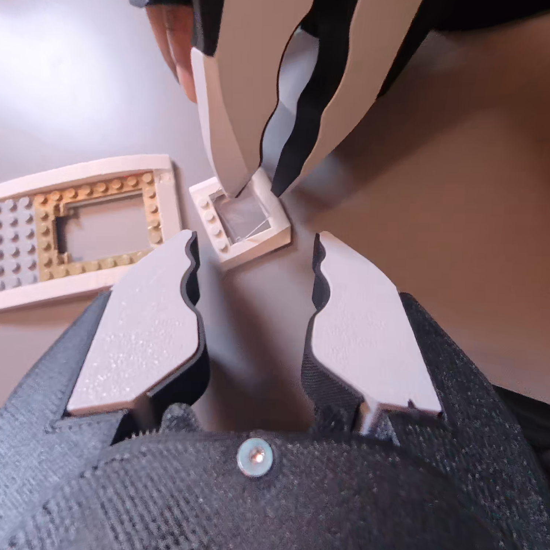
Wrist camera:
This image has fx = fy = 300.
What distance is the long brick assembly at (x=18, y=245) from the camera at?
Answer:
approx. 14.2 centimetres
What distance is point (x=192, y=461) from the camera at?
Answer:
approx. 5.1 centimetres
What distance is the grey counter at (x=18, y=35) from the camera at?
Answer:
approx. 15.8 centimetres
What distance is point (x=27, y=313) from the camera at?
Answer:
approx. 14.5 centimetres
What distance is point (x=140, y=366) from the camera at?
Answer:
approx. 6.8 centimetres
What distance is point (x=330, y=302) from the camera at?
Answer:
approx. 9.0 centimetres
